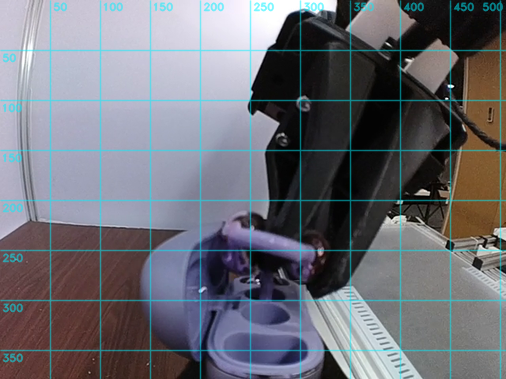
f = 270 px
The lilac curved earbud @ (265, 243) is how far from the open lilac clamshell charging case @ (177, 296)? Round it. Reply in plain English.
roughly 0.03 m
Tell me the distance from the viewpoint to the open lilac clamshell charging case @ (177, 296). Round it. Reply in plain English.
Estimated at 0.04 m.
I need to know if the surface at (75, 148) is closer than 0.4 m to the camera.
no
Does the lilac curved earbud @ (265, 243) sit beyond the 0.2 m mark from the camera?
no
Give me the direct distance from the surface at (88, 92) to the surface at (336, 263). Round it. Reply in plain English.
Roughly 0.78 m.
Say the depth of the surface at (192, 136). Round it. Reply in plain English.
The camera is 0.66 m from the surface at (192, 136).
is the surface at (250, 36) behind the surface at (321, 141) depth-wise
yes
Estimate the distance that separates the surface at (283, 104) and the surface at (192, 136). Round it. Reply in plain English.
It's about 0.58 m.
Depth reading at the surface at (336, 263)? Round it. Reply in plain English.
It's about 0.06 m away.
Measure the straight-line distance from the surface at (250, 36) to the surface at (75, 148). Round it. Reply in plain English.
Roughly 0.57 m in a straight line.
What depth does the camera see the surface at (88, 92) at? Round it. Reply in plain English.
0.58 m or so.
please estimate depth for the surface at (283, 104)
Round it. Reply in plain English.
Depth: 0.13 m.
